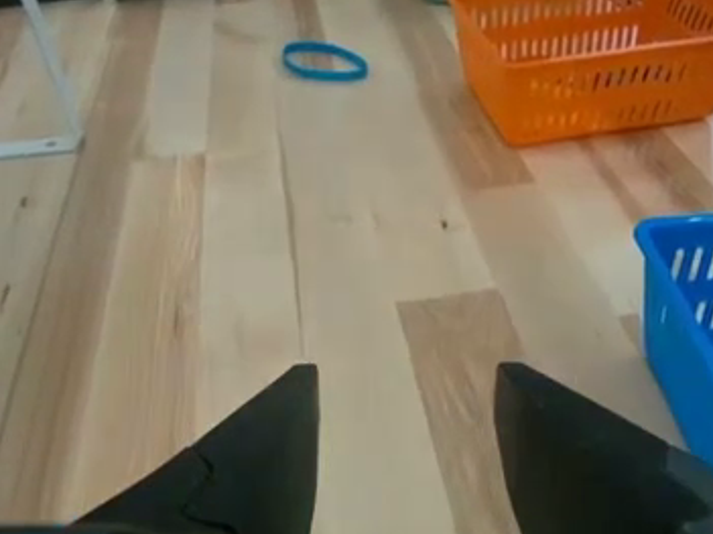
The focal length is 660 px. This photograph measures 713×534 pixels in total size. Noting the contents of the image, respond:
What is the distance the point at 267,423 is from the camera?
0.263 feet

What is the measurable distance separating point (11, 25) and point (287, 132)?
1.073ft

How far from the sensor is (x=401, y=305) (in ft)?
0.95

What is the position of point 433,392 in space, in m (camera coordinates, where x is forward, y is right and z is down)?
(0.254, 0.030, 0.049)

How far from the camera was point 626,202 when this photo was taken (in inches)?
13.20

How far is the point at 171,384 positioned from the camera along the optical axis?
0.869 feet

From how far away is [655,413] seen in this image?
0.793 ft

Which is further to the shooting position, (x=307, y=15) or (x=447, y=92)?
(x=307, y=15)

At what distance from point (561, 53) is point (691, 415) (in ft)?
0.97

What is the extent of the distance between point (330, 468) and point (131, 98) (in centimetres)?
32.2

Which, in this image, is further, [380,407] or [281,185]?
[281,185]

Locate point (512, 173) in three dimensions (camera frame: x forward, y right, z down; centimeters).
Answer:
(35.9, 8.5, -5.1)

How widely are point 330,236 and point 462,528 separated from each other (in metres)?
0.16

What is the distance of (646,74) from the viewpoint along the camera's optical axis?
0.35 meters

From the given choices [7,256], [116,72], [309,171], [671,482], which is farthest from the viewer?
[116,72]

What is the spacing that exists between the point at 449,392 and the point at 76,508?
0.463ft

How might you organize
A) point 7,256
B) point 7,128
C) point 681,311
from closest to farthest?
point 681,311 < point 7,256 < point 7,128

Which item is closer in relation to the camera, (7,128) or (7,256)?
(7,256)

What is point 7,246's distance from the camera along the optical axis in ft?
1.11

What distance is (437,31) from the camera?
1.655 feet

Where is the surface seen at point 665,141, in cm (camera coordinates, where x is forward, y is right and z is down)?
(37.4, 17.5, -7.2)

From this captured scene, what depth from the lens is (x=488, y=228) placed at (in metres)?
0.33

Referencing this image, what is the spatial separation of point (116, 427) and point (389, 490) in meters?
0.11
